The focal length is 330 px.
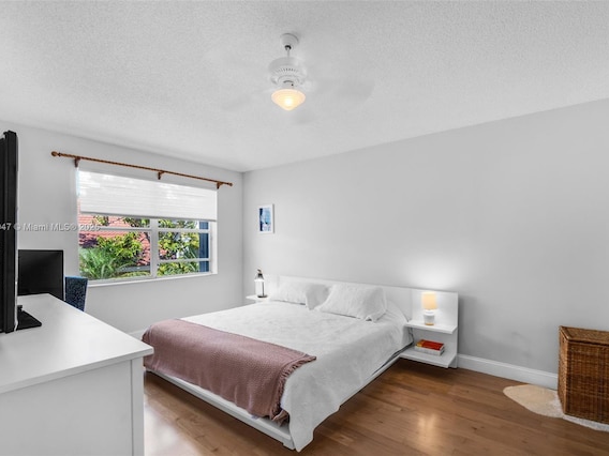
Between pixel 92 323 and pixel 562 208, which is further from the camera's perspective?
pixel 562 208

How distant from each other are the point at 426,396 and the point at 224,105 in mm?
2990

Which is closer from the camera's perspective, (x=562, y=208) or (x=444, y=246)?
(x=562, y=208)

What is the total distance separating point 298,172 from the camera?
474 centimetres

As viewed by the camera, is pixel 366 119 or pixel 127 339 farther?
pixel 366 119

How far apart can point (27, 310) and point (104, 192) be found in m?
2.57

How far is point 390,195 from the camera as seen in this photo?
3.87 meters

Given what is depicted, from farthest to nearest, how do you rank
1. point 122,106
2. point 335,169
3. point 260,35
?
point 335,169, point 122,106, point 260,35

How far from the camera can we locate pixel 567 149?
113 inches

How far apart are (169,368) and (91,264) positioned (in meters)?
1.83

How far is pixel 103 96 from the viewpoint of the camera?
263 centimetres

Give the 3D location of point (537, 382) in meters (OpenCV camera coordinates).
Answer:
(2.08, 1.38, 2.93)

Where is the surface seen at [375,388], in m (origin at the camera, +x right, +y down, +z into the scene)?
(0.64, 1.43, 2.93)

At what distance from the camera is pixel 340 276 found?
428 cm

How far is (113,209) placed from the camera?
3871 millimetres

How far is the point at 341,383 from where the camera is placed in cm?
237

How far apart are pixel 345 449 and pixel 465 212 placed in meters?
2.45

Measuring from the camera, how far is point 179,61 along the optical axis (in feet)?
6.94

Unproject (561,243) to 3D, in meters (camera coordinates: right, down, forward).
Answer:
(2.25, 0.14, 2.88)

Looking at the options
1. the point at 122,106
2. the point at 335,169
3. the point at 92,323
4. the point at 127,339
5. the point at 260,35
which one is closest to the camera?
the point at 127,339

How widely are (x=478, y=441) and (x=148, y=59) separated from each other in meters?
3.26

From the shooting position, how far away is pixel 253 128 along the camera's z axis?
337cm

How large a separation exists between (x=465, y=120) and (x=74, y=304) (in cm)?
398
